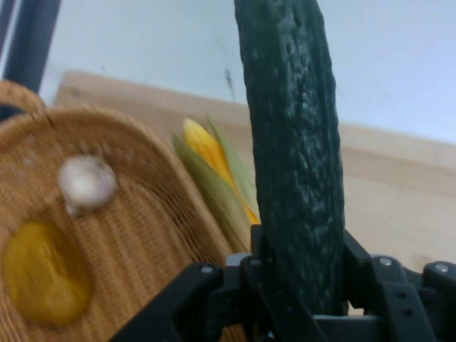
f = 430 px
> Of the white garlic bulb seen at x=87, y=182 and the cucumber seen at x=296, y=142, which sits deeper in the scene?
the white garlic bulb
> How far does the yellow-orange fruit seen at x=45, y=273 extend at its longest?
87mm
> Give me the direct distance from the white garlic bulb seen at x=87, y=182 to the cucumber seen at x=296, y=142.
266mm
